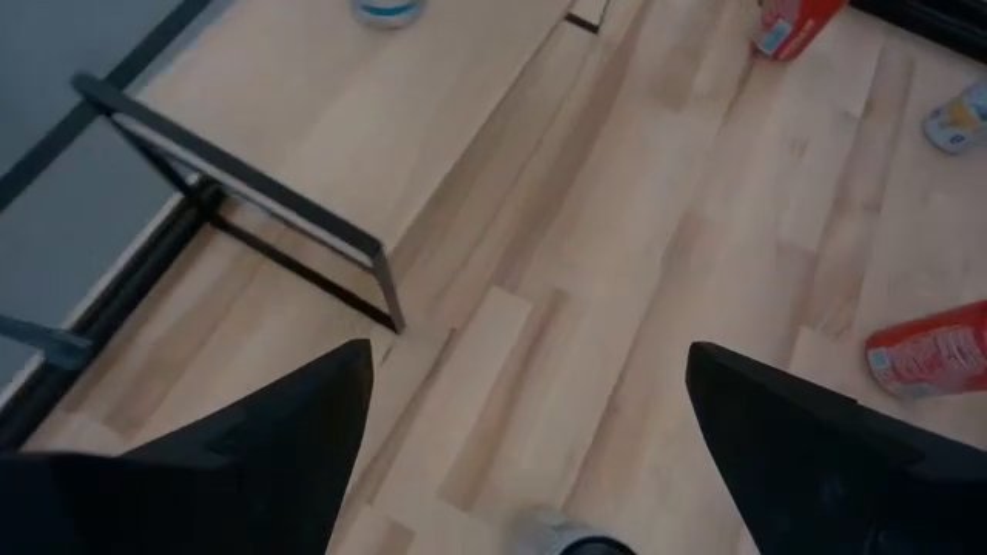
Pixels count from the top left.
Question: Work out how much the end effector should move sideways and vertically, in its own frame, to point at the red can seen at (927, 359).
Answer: Right: 330 millimeters and down: 136 millimeters.

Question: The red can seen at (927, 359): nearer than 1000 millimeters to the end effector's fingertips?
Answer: Yes.

